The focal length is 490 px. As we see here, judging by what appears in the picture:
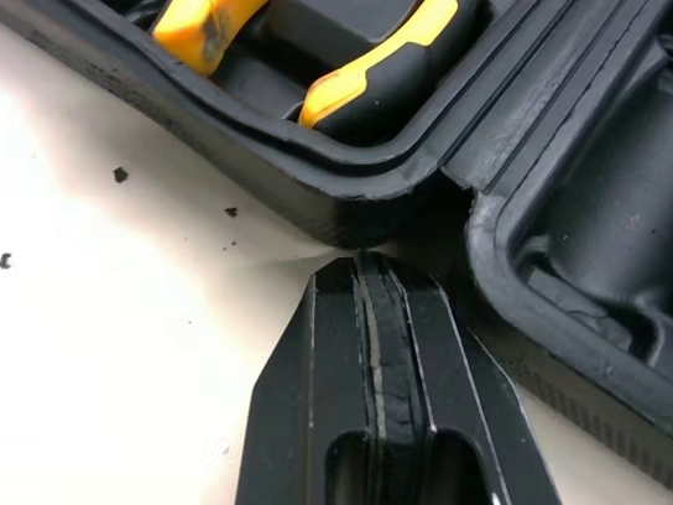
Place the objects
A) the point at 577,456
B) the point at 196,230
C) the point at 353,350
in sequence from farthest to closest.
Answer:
the point at 196,230 → the point at 577,456 → the point at 353,350

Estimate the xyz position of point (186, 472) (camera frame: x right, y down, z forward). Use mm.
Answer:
(-28, 41, 90)

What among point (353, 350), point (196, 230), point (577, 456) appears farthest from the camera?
point (196, 230)

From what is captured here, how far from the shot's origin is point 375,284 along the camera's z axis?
76 mm

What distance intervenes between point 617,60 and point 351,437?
0.089m

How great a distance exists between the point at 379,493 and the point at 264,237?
64 millimetres

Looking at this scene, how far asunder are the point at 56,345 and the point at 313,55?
8.1 cm

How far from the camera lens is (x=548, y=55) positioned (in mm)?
92

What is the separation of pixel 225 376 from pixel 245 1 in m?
0.079

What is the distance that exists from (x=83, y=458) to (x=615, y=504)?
3.86 inches

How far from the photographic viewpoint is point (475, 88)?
0.087 metres

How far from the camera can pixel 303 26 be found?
0.103 meters

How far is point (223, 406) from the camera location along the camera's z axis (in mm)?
94

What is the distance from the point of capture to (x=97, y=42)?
89 mm

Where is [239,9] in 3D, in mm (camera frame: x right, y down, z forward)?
(-21, -52, 104)

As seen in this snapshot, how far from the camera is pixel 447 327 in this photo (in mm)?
67

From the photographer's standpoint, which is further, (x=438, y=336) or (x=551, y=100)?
(x=551, y=100)

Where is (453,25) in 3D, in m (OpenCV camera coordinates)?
(0.024, -0.047, 0.099)

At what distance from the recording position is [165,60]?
8.8 centimetres

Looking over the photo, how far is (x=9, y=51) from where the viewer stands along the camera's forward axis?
0.439 feet

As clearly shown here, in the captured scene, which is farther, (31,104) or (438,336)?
(31,104)

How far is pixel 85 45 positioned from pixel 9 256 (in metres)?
0.051

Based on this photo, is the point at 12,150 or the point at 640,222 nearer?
the point at 640,222
